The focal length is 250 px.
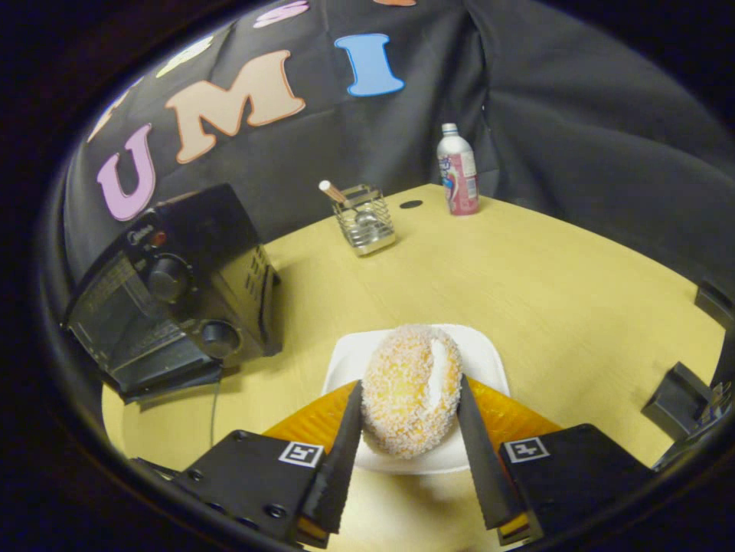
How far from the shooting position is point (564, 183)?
490 millimetres

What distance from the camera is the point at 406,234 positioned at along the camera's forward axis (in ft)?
1.33

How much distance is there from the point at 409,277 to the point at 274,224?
1.614ft

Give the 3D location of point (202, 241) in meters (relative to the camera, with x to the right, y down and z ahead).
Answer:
(-0.143, -0.035, 0.179)

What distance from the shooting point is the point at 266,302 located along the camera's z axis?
28.5 cm

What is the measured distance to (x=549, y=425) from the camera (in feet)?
0.21

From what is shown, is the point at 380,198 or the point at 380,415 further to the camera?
the point at 380,198

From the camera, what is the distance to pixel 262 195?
591 mm

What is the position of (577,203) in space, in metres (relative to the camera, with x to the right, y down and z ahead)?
(0.562, -0.244, 0.483)

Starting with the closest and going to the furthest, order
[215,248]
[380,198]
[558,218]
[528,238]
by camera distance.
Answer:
[215,248] < [528,238] < [380,198] < [558,218]

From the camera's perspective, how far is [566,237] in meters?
0.26

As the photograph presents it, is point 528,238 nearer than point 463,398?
No

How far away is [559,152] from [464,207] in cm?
42.9

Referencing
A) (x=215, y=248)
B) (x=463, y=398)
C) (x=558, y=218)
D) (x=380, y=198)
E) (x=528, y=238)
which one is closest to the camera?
(x=463, y=398)

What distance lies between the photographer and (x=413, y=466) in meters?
0.11

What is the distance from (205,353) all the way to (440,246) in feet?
1.07

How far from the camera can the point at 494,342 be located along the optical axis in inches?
7.04

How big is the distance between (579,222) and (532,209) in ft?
0.56

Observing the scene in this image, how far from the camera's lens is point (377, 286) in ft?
0.99

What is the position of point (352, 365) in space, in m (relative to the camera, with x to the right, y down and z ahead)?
(-0.014, 0.083, 0.194)

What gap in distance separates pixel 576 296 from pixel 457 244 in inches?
7.20

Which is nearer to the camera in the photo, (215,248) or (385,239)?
(215,248)

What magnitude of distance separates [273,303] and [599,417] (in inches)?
15.38
